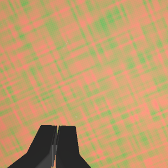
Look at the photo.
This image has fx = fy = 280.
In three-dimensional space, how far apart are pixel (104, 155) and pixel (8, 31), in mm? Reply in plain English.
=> The estimated distance from pixel (8, 31) to pixel (104, 155) is 177 mm.
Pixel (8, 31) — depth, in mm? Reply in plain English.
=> Measured from the camera, pixel (8, 31) is 299 mm away.
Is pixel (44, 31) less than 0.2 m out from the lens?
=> no
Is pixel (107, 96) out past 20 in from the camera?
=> no
